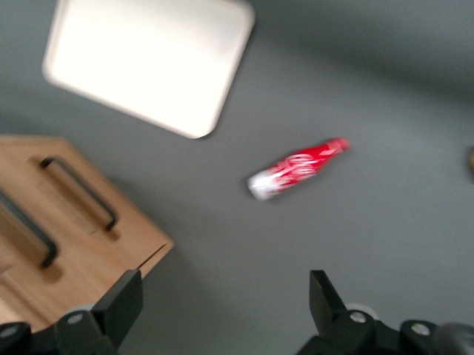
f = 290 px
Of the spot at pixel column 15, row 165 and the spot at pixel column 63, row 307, the spot at pixel column 15, row 165 is lower.
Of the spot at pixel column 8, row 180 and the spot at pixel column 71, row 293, the spot at pixel column 8, row 180 is lower.
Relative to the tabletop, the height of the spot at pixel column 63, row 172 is 11.2 cm.
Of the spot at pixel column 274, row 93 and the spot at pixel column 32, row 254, the spot at pixel column 274, row 93 is lower.
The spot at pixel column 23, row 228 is 26.0 cm above the tabletop.
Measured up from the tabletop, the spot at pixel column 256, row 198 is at 0.0 cm.
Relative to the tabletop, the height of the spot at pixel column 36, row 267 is 28.2 cm.
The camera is 58.6 cm above the tabletop.
